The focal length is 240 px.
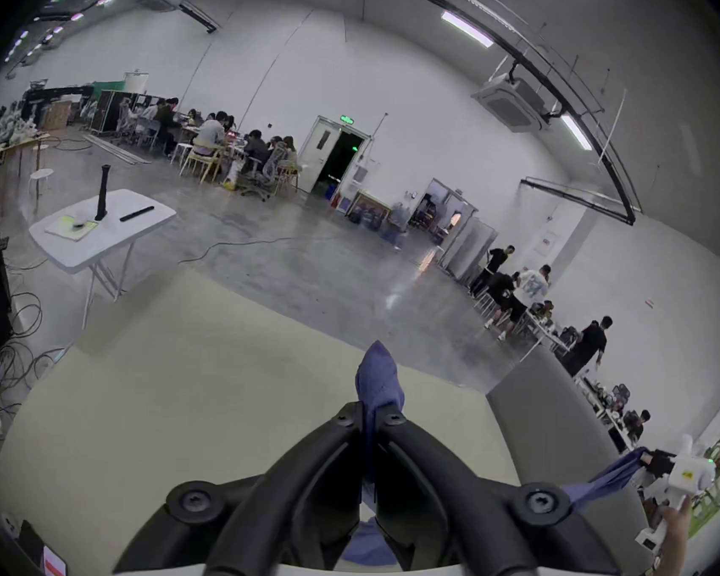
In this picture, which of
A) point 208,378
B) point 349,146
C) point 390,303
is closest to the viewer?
point 208,378

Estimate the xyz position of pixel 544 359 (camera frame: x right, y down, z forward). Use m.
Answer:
(1.040, 0.393, 1.056)

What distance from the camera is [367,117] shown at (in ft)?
17.31

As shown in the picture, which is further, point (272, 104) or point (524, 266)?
point (524, 266)

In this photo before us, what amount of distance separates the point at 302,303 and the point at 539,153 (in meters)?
8.19

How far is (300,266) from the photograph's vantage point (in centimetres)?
268.4

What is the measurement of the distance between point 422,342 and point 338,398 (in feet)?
6.40

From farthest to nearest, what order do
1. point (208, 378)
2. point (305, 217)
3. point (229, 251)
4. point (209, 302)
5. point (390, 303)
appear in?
point (305, 217) > point (390, 303) > point (229, 251) > point (209, 302) > point (208, 378)

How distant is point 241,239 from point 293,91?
203.78 inches

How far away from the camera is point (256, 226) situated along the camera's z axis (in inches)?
116.80

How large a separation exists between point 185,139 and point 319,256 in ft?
13.67

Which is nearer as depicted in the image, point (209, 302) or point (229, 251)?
point (209, 302)

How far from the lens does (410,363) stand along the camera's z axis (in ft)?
7.13

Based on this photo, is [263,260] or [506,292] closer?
[263,260]

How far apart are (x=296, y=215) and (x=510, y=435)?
432.4cm

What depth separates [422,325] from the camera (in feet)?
9.93

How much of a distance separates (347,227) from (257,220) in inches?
96.16

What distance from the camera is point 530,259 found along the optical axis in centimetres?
667.7

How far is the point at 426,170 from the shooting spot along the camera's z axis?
5954mm

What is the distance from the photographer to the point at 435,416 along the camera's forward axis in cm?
100.3

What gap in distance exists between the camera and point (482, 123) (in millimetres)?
5190

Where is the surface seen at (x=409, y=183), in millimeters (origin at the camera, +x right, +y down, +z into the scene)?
(1330, -2887, 6144)

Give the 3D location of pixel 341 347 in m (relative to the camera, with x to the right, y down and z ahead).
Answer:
(-0.088, 0.284, 1.125)
